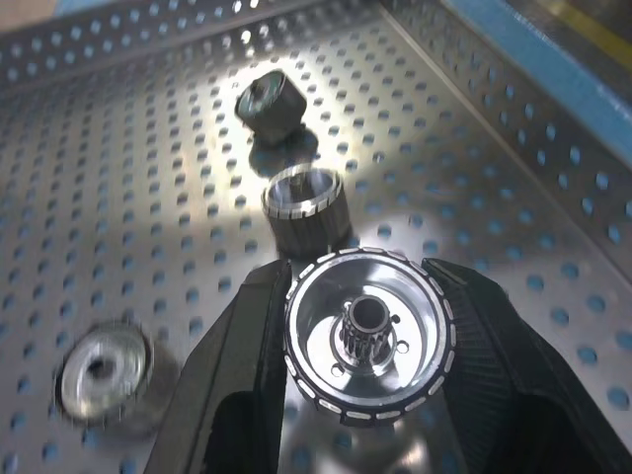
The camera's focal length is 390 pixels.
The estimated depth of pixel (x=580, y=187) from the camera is 15 cm.
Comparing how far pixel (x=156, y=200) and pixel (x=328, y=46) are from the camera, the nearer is pixel (x=156, y=200).
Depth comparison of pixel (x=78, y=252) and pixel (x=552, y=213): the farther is pixel (x=78, y=252).
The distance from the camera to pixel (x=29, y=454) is 14 cm.
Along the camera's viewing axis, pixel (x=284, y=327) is 9 cm out.
